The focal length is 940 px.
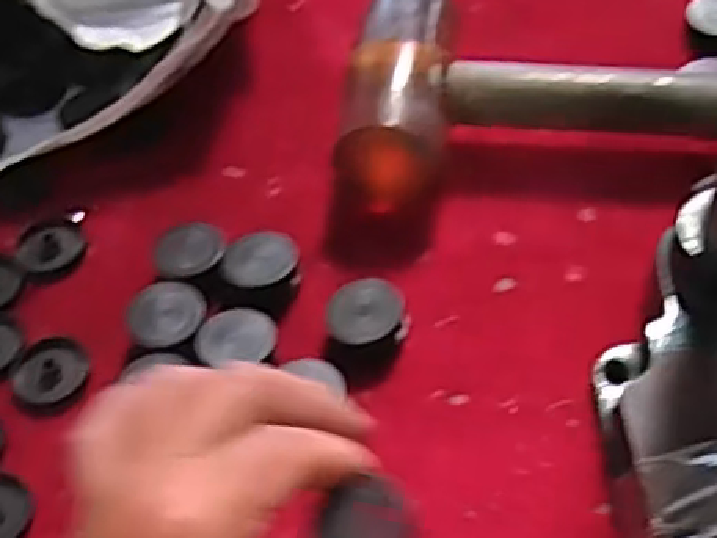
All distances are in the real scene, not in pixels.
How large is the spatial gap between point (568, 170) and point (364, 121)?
0.349 feet

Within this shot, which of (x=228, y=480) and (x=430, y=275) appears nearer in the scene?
(x=228, y=480)

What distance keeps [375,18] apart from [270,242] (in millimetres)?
124

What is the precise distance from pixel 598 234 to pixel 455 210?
0.066m

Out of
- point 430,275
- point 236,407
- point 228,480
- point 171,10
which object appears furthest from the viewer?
point 171,10

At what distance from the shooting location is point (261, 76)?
0.504 metres

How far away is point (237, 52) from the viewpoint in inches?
20.20

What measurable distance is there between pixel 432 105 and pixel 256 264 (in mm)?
107

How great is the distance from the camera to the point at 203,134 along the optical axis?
483mm

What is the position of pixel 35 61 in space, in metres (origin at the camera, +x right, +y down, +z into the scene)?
(-0.169, -0.108, 0.500)

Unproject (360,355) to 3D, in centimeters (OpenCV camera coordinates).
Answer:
(0.1, 3.7, 39.8)

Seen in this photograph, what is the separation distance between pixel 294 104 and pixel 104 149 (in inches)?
3.93

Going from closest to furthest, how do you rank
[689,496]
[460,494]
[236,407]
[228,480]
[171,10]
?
[228,480] → [236,407] → [689,496] → [460,494] → [171,10]

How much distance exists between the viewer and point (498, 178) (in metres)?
0.454

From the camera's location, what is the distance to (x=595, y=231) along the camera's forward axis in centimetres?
42.8

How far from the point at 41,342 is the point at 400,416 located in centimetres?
16.4

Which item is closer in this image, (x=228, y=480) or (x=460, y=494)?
(x=228, y=480)

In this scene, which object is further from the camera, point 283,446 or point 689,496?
point 689,496

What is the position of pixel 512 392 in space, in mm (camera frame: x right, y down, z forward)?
(64, 52, 386)

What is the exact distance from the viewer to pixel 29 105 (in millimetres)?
494

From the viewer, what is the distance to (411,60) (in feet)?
1.447

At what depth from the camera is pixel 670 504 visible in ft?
1.042

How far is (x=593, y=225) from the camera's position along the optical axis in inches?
16.94
